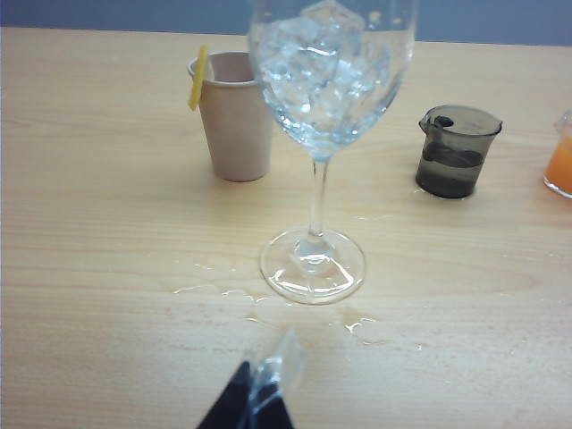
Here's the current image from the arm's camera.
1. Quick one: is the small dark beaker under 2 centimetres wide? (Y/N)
N
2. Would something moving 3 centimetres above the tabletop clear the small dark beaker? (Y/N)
N
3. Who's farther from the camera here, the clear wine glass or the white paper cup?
The white paper cup
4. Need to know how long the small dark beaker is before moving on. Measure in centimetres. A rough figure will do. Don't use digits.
Eight centimetres
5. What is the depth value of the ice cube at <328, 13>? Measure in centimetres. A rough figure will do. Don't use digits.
Sixteen centimetres
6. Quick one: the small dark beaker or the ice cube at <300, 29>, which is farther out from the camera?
The small dark beaker
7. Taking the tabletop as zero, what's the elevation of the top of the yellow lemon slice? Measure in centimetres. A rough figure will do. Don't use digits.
Eleven centimetres
